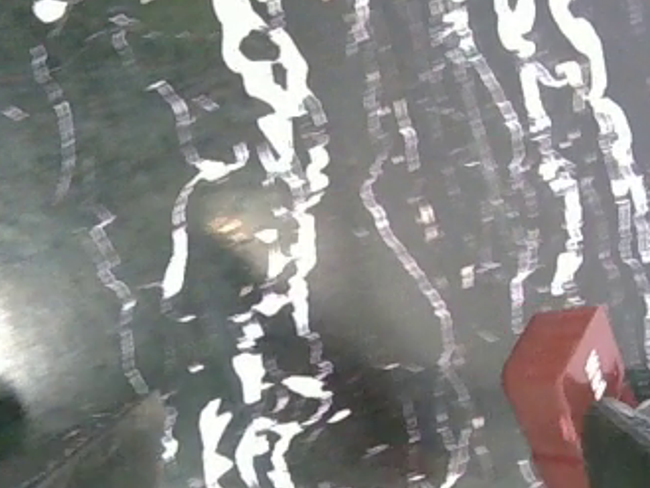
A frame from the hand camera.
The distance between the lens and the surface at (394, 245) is 0.266 m.
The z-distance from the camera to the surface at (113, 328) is 0.205 m.
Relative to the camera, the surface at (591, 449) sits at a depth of 0.138 m.
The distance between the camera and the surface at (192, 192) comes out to 0.223 m.
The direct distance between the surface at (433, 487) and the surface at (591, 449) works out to 0.136 m.
